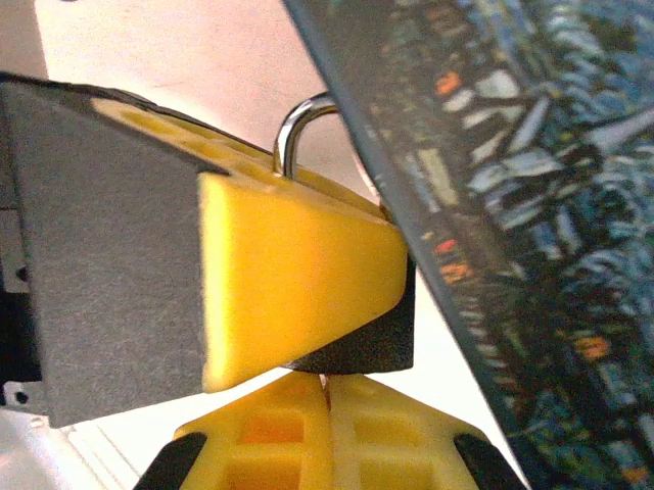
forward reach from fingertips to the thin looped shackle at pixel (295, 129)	13 millimetres.
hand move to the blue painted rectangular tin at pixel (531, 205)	Right: 25 millimetres, up: 54 millimetres, back: 22 millimetres.
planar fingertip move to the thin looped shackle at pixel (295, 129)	Left: 7 millimetres, up: 57 millimetres.
